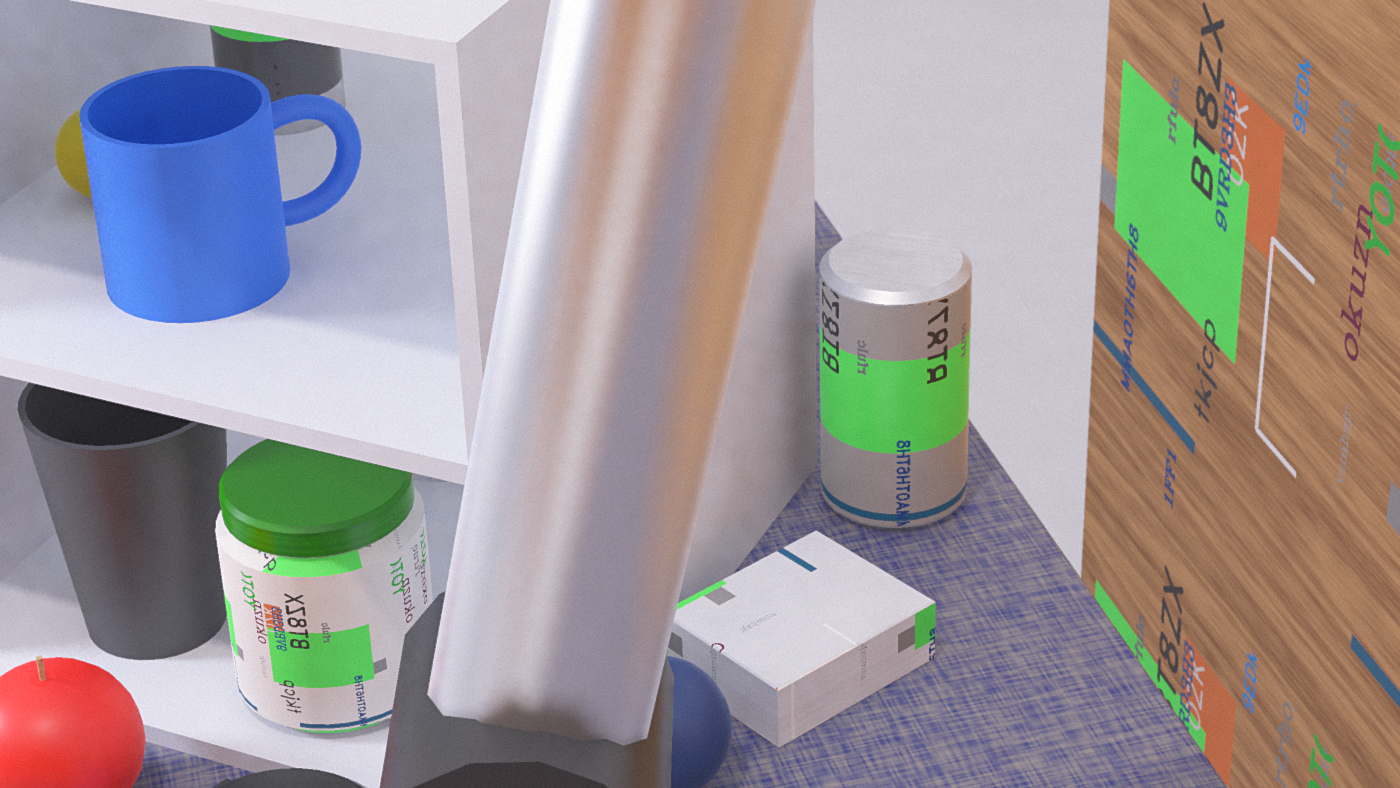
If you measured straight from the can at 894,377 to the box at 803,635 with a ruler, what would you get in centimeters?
13.3 centimetres
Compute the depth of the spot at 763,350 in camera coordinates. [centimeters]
123.5 centimetres
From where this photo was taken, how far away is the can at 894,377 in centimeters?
123.4 centimetres
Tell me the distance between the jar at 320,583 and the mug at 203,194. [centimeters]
15.6 centimetres
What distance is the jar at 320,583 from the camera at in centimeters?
110.7 centimetres
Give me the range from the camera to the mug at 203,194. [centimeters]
108.2 centimetres
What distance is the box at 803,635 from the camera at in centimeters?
116.4 centimetres
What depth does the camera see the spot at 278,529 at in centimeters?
110.1 centimetres
